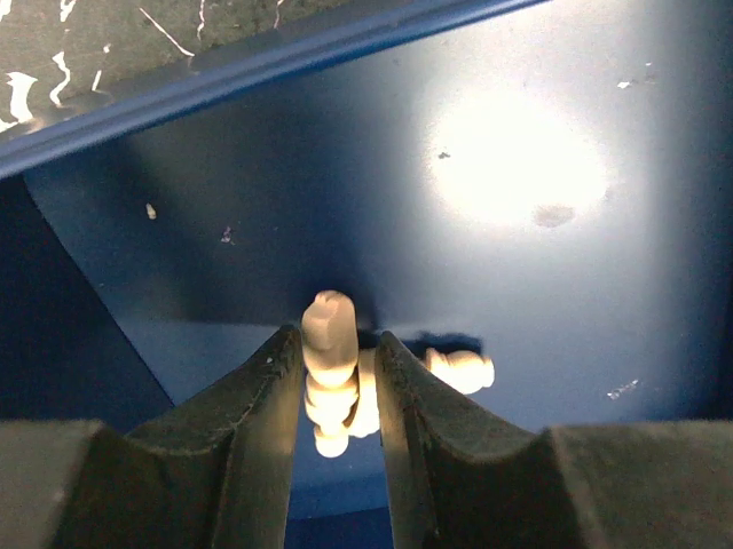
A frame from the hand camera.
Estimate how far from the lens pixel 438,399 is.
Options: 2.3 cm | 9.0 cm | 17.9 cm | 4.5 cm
9.0 cm
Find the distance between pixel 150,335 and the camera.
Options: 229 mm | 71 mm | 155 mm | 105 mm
155 mm
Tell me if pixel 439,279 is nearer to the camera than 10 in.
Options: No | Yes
Yes
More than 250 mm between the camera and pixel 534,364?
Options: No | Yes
No
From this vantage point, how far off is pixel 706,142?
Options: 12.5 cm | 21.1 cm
12.5 cm
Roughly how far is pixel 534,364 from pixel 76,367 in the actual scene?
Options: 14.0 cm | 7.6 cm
14.0 cm
